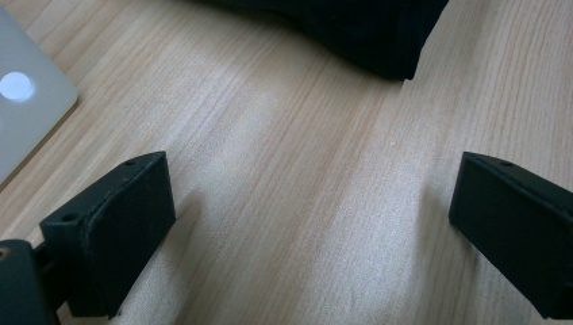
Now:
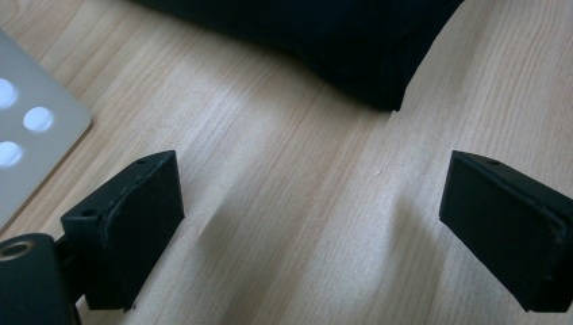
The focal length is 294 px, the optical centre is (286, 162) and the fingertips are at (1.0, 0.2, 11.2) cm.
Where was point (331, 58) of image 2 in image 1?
[342, 20]
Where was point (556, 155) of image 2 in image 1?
out of view
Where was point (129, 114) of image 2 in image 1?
[120, 90]
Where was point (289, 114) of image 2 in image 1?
[296, 87]
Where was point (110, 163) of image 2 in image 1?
[99, 141]
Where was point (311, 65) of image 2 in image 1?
[318, 33]
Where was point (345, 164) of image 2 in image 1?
[357, 136]
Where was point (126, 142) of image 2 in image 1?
[117, 119]
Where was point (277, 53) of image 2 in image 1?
[280, 26]
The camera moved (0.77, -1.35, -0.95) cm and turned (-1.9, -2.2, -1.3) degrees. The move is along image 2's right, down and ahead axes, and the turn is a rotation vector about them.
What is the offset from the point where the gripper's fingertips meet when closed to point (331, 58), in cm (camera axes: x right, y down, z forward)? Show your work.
In image 1: (342, 20)
Lens distortion: small
With the camera's turn undone = (342, 20) rotated by (1.9, 2.2, 1.3) degrees = (358, 8)
Disparity in y = 8 - 58 = -50 px
Pixels from centre = 8 - 162 = -154 px
Depth = (focal length × move down - pixels from centre × move ahead) / disparity = (294 × (-1.35) - (-154) × (-0.95)) / (-50) = (-396.9 - 146.3) / (-50) = -543.2 / (-50) = 10.9 cm
Right of the camera = (x - centre x) × depth / focal length = (331 - 286) × 10.9 / 294 = 1.7 cm
Down from the camera = (y - centre y) × depth / focal length = (58 - 162) × 10.9 / 294 = -3.9 cm
From the fingertips = (right, down, depth) - fingertips = (1.7, -3.9, 10.9) - (1.0, 0.2, 11.2) = (0.7, -4.1, -0.3) cm
Between the fingers? no
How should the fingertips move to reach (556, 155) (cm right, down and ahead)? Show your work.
In image 1: out of view, so can't triangulate
Depth by eye ≈ 11.8 cm
Right of the camera = (x - centre x) × depth / focal length = (556 - 286) × 11.8 / 294 = 10.8 cm
Down from the camera = (y - centre y) × depth / focal length = (155 - 162) × 11.8 / 294 = -0.3 cm
From the fingertips = (right, down, depth) - fingertips = (10.8, -0.3, 11.8) - (1.0, 0.2, 11.2) = (9.8, -0.5, 0.6) cm
Between the fingers? no
